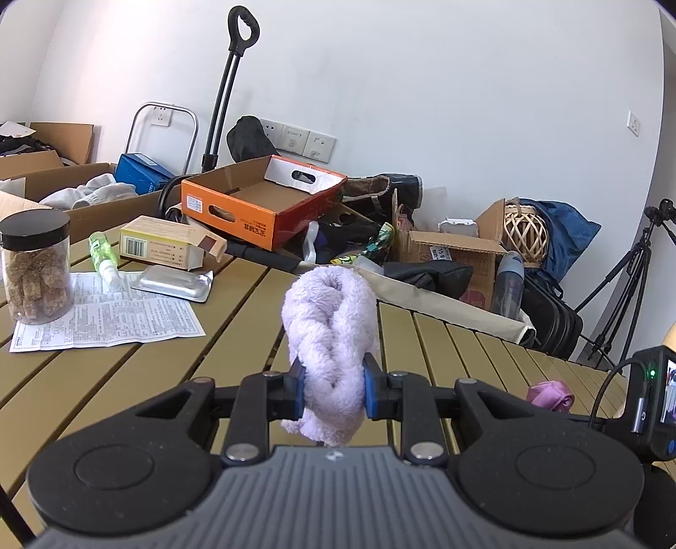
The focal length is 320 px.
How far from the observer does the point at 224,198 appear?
1.671 feet

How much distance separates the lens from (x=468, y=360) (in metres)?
0.407

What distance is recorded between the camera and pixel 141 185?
0.814 meters

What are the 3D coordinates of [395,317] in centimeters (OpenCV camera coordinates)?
(8.8, 5.3, 46.6)

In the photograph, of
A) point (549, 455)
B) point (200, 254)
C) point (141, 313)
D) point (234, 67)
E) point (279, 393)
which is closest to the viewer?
point (549, 455)

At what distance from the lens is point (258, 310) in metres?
0.370

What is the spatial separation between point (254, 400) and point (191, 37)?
48.84 inches

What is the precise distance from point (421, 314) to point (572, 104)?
3.512 ft

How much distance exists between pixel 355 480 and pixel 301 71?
1.067 m

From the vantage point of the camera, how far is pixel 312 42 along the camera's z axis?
79.8cm

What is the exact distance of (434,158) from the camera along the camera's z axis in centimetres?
92.2

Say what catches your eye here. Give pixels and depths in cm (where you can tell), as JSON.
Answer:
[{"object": "slatted wooden table", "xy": [237, 320], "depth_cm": 33.8}, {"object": "jar", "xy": [36, 265]}, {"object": "carton", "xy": [168, 243], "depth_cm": 37.3}, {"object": "foil pack", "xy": [175, 283], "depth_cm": 34.5}, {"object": "fluffy lilac towel roll", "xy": [330, 320], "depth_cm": 14.6}, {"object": "printed sheet", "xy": [105, 317], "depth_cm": 25.5}]

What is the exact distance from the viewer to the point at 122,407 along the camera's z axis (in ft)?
0.593

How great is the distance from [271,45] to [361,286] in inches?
40.47

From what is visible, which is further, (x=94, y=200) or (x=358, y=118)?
(x=358, y=118)

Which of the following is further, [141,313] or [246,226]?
[246,226]

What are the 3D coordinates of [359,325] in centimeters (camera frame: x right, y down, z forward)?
(1.1, 2.0, 14.3)

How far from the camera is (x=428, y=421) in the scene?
0.071 metres
